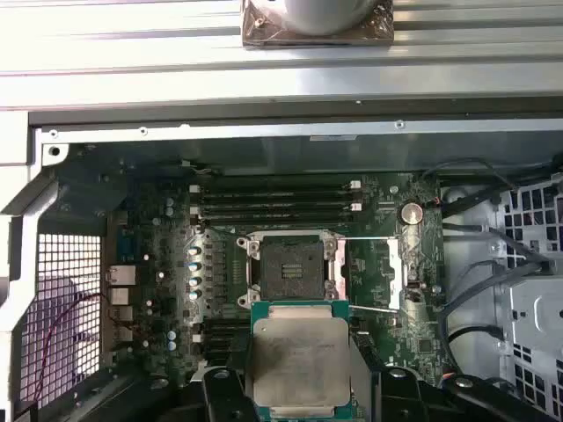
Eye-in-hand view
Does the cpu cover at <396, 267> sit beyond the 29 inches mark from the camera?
no
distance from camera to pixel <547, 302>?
9.5 inches
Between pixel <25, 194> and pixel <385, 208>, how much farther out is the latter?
5.3 inches
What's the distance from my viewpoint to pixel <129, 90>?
14.5 inches
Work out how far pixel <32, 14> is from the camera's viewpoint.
14.7 inches
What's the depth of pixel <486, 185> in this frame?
13.5 inches
